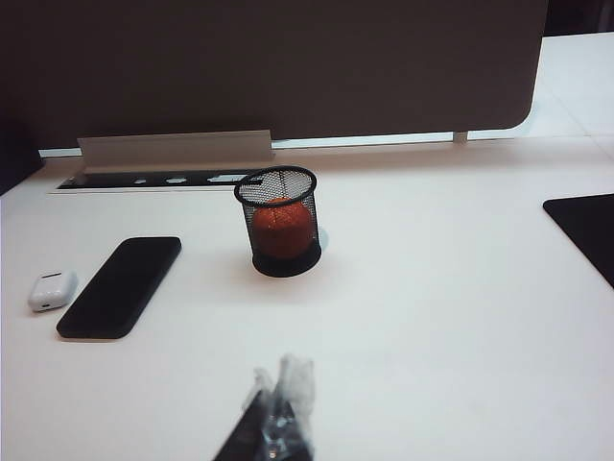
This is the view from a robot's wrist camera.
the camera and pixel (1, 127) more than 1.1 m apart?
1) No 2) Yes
1
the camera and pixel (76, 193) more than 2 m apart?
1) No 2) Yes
1
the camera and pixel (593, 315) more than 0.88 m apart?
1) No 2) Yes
1
